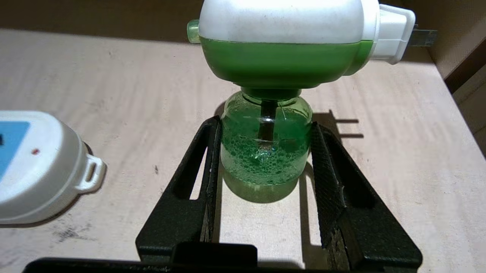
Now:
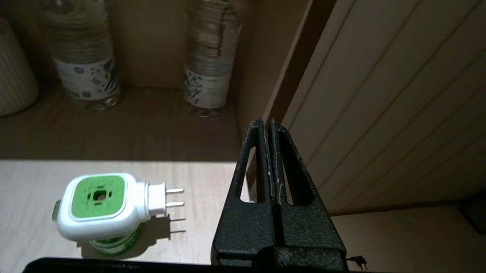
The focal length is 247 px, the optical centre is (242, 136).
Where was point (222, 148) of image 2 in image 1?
hidden
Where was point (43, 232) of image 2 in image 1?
[156, 125]
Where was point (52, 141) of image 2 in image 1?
[159, 20]
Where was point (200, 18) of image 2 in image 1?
out of view
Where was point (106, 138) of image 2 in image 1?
hidden
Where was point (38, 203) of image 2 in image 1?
[148, 89]
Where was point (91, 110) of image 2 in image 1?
out of view
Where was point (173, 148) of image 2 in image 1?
hidden
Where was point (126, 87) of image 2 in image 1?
out of view
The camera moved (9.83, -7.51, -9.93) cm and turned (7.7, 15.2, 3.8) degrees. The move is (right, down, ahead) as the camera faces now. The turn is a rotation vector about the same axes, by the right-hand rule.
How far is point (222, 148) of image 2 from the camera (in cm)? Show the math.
In image 1: hidden, so can't triangulate
Depth by eye ≈ 35.6 cm
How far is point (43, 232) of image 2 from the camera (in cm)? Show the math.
In image 1: (156, 125)
Lens distortion: small
Corrected for the turn = (156, 125) rotated by (-7.7, -15.2, -3.8) degrees = (73, 168)
Parallax in y = 168 - 232 = -64 px
Pixels from centre = 168 - 136 = 32 px
Depth = (focal length × move down - pixels from centre × move ahead) / parallax = (247 × (-7.51) - 32 × (-9.93)) / (-64) = (-1854.97 - (-317.76)) / (-64) = -1537.21 / (-64) = 24.0 cm
